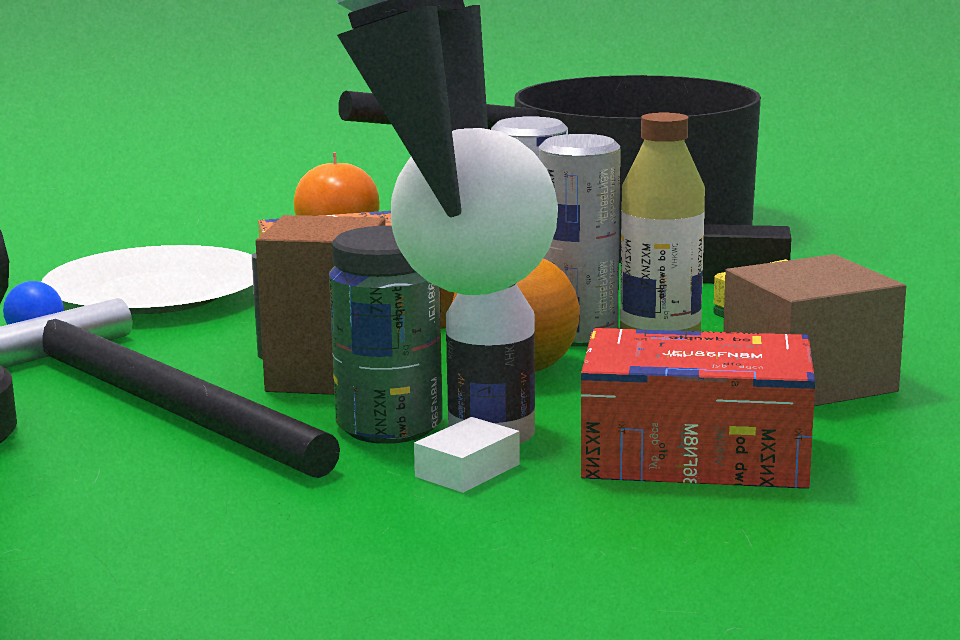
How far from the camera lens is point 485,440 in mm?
851

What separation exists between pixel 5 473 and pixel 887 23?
6.473ft

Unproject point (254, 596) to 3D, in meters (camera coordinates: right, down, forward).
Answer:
(-0.103, 0.127, 0.729)

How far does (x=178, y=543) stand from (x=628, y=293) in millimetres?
379

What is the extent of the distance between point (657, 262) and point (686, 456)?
0.708 feet

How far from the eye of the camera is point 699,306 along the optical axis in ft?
3.44

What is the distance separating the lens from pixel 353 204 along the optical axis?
4.196ft

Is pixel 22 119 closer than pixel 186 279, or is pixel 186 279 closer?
pixel 186 279

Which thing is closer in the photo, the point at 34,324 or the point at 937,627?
the point at 937,627

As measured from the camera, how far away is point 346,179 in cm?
128.1

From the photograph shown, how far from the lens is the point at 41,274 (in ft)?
4.07

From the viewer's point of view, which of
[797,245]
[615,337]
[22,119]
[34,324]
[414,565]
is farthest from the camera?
[22,119]

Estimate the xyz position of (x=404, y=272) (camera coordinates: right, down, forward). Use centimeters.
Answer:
(-4.1, -2.6, 86.9)

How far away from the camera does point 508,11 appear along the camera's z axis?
274.9 centimetres

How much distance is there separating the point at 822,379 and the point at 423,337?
242 millimetres

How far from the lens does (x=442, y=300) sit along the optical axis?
1.09 m

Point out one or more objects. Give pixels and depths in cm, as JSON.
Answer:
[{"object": "block", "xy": [466, 454], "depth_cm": 83.4}, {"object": "bottle", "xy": [492, 360], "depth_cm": 87.6}]

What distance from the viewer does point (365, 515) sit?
810 mm
